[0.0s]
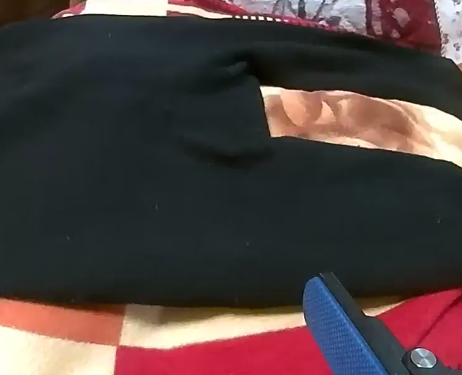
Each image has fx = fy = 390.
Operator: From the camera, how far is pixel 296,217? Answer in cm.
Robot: Approx. 22.8 cm.
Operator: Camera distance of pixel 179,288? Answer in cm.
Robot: Approx. 18.9 cm.
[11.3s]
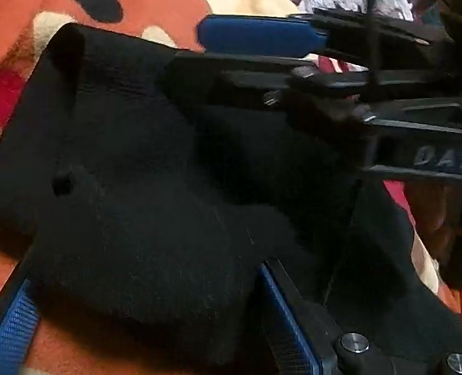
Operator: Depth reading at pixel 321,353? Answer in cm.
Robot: Approx. 7.9 cm.
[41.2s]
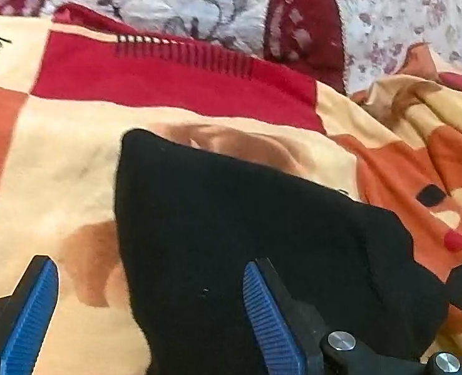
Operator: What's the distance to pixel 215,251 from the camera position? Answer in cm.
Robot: Approx. 17.6 cm.
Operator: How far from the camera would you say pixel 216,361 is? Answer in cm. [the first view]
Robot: Approx. 18.0 cm.
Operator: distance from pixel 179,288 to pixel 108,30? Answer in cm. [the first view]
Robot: Approx. 24.8 cm.
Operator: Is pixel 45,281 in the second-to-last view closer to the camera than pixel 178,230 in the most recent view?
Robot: Yes.
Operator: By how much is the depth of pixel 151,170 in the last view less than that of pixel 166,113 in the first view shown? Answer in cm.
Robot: 7.4 cm.
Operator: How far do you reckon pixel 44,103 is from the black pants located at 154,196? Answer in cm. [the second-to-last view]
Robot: Approx. 5.2 cm.
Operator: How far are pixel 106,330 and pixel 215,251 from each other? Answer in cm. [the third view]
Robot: Approx. 8.5 cm.
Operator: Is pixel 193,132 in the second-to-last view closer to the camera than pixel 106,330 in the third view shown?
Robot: Yes.
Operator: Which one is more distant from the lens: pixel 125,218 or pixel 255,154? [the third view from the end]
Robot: Pixel 255,154.
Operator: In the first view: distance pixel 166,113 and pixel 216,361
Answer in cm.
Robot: Approx. 16.2 cm.
